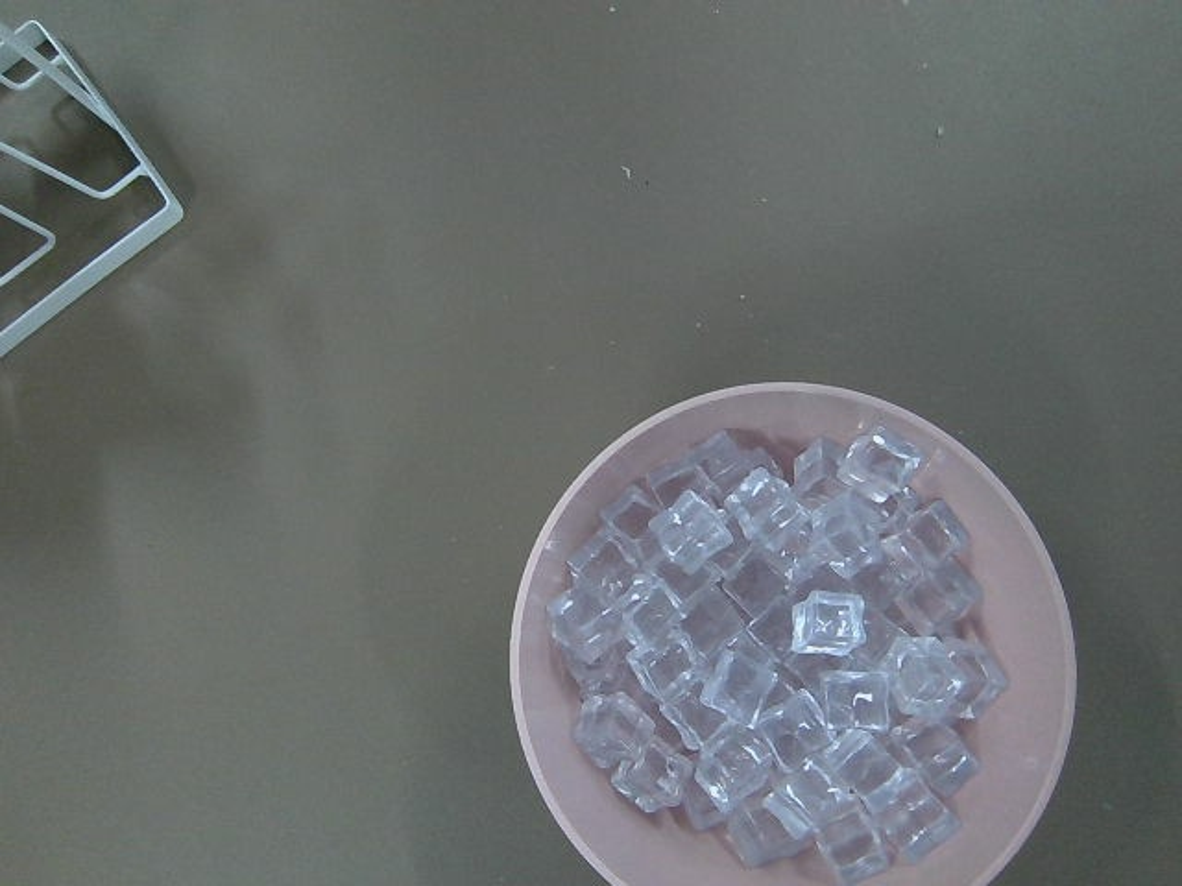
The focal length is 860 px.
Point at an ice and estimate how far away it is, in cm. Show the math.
Location: (614, 730)
Edge pixels: (584, 702), (637, 756)
Apparent size = sqrt((637 - 584)^2 + (756 - 702)^2) = 76 px
Physical size: about 3.0 cm
Depth = focal length * physical size / apparent size = 860 * 3.0 / 76 = 33.9 cm
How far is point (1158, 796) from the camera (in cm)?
38.0
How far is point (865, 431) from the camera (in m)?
0.333
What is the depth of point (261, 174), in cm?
43.5
